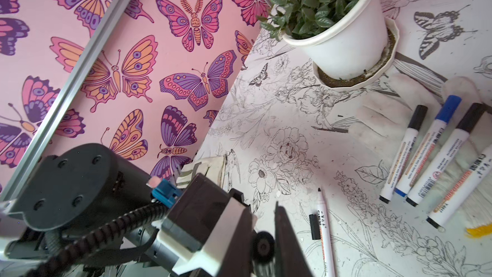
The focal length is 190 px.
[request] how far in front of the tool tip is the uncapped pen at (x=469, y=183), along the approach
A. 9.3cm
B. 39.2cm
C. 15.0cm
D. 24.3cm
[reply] A. 9.3cm
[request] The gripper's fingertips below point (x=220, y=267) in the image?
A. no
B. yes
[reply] A. no
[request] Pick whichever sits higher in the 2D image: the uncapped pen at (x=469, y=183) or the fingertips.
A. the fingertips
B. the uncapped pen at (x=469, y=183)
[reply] B. the uncapped pen at (x=469, y=183)
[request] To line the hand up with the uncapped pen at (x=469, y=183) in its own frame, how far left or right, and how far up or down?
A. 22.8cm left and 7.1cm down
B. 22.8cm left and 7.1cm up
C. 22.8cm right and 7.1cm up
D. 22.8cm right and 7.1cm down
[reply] D. 22.8cm right and 7.1cm down
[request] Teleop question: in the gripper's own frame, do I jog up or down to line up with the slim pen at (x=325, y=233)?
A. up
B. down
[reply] B. down
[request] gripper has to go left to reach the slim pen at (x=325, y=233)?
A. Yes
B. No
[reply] B. No
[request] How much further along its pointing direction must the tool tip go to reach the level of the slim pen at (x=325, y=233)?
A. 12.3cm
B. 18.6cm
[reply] A. 12.3cm
